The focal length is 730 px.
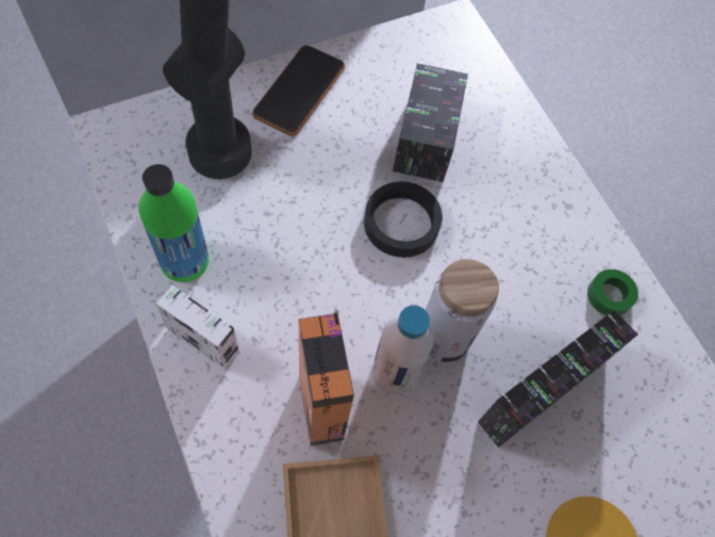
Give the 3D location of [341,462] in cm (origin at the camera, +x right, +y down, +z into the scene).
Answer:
(-1.8, 20.9, 78.2)

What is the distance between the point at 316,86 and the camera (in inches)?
39.77

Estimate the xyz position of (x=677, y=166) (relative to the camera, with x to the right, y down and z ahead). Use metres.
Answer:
(0.940, -0.299, 2.170)

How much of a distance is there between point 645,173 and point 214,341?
174.2 centimetres

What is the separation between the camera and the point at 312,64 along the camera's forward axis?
1027 millimetres

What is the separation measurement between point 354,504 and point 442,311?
0.228m

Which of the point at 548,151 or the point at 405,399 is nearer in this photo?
the point at 405,399

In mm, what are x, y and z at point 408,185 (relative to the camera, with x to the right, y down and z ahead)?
(64, -105, 931)

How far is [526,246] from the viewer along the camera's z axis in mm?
931

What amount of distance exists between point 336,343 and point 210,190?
1.193 ft

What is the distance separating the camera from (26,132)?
206.8 centimetres

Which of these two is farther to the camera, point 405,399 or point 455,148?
point 455,148

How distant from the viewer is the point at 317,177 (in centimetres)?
95.5

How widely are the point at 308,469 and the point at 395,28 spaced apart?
0.651 m

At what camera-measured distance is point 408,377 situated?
779 mm

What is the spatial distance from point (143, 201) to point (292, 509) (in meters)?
0.360

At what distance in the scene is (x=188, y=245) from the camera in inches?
31.69

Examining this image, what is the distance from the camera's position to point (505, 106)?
1.028m

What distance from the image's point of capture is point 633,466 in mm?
819

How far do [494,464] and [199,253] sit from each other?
0.410 m
